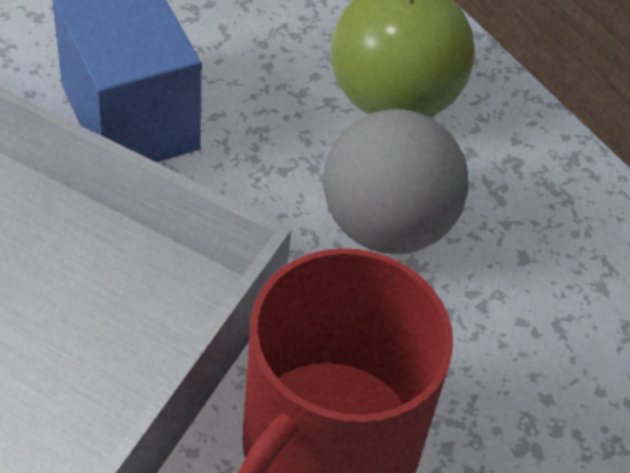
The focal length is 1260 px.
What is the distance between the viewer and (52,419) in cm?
58.4

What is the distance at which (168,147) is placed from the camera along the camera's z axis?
679 millimetres

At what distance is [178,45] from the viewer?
0.64 m

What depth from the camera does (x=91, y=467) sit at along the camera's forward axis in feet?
1.88

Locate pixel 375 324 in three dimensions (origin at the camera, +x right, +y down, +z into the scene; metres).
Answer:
(0.028, 0.040, 0.580)

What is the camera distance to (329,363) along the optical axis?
614mm

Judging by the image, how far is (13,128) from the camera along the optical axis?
0.65m

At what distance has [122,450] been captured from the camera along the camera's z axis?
0.52 metres

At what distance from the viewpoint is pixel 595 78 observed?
172.8 cm

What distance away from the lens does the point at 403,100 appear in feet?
2.21

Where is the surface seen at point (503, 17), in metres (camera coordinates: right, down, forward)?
(0.268, -0.311, 1.789)

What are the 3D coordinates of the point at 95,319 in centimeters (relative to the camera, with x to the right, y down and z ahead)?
(-10.8, 4.1, 61.9)
